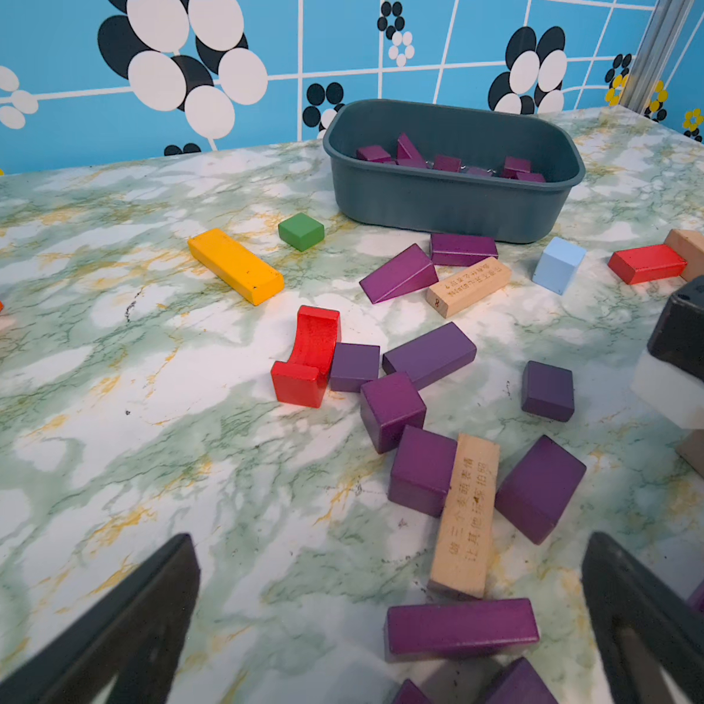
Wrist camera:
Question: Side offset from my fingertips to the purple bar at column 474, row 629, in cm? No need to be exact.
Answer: 4 centimetres right

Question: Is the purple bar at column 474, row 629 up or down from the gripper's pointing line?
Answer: down

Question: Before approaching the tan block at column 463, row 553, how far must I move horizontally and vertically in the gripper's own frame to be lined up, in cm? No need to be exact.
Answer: 4 centimetres right and 9 centimetres down

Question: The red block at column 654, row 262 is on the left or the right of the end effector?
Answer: right

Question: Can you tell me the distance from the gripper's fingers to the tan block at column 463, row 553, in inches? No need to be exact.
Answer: about 4 inches

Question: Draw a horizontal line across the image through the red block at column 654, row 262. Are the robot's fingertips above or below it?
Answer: below

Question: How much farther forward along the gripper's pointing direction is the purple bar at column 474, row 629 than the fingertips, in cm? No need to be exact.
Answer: about 3 centimetres

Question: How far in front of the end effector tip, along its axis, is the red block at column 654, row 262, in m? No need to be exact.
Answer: about 0.28 metres

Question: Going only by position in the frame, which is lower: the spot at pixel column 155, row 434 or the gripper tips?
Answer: the gripper tips

